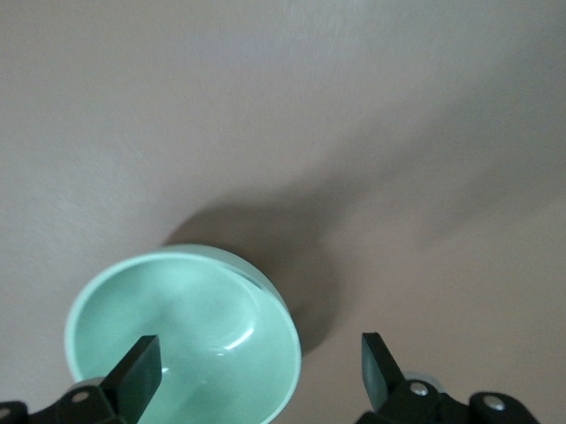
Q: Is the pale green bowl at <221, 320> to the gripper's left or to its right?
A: left
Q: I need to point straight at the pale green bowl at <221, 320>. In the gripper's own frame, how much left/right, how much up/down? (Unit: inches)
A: left by 1.3 inches, then down by 0.9 inches
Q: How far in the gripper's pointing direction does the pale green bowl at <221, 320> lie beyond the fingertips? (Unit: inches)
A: around 2.8 inches
